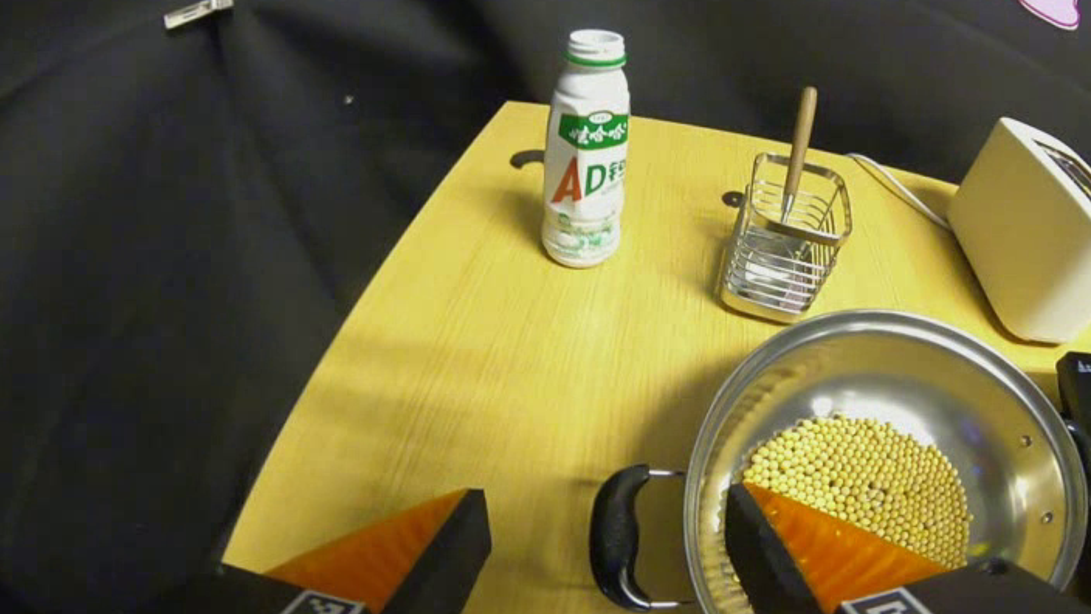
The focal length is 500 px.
[request] After rotating the photo 90 degrees counterclockwise, is the bottle at x=589, y=93 higher or lower than the white toaster?
[reply] lower
[request] Does a push to the left in the image carry the white toaster away from or toward the bottle at x=589, y=93?
[reply] toward
